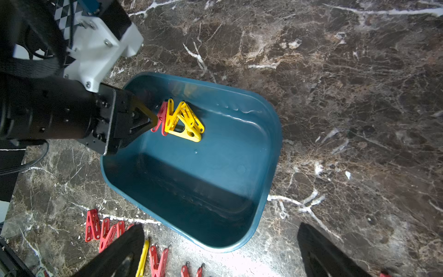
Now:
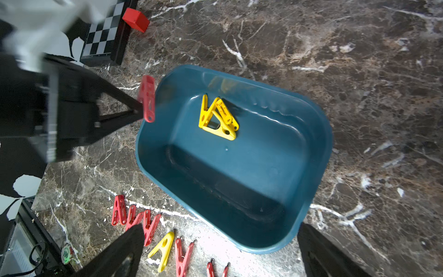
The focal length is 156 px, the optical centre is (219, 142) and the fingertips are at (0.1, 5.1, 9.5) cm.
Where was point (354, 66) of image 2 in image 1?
[302, 61]
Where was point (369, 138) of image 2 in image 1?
[319, 127]
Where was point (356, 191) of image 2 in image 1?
[311, 179]
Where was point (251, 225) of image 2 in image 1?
[222, 224]
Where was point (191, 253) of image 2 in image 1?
[166, 259]
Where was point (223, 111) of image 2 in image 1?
[187, 115]
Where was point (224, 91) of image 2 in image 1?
[187, 95]
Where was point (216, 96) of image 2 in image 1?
[180, 100]
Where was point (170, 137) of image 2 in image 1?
[140, 146]
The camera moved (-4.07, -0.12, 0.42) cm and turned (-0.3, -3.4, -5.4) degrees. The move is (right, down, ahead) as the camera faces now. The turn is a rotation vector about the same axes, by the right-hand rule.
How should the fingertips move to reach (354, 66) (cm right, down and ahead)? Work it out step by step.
Match in image 1: (302, 61)
Lens distortion: small
Corrected for the turn = (302, 61) rotated by (0.3, 3.4, 5.4) degrees = (322, 66)
Parallax in x = 322 − 354 = -32 px
Pixels from centre = 322 − 219 = 103 px
Depth = (focal length × move right − pixels from centre × move ahead) / parallax = (156 × (-4.07) − 103 × 0.42) / (-32) = (-634.92 − 43.26) / (-32) = -678.18 / (-32) = 21.2 cm
Right of the camera ≈ 18.5 cm
Down from the camera ≈ -9.6 cm
Offset = (right, down, depth) − fingertips = (18.5, -9.6, 21.2) − (0.1, 5.1, 9.5) = (18.4, -14.7, 11.7) cm
Between the fingers? no
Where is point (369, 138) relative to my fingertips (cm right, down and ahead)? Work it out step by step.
Match in image 1: (319, 127)
Lens distortion: small
Corrected for the turn = (319, 127) rotated by (0.3, 3.4, 5.4) degrees = (334, 136)
Parallax in x = 334 − 369 = -35 px
Pixels from centre = 334 − 219 = 115 px
Depth = (focal length × move right − pixels from centre × move ahead) / parallax = (156 × (-4.07) − 115 × 0.42) / (-35) = (-634.92 − 48.3) / (-35) = -683.22 / (-35) = 19.5 cm
Right of the camera = (x − centre x) × depth / focal length = (369 − 219) × 19.5 / 156 = 18.8 cm
Down from the camera = (y − centre y) × depth / focal length = (138 − 142) × 19.5 / 156 = -0.5 cm
Offset = (right, down, depth) − fingertips = (18.8, -0.5, 19.5) − (0.1, 5.1, 9.5) = (18.7, -5.6, 10.0) cm
Between the fingers? no
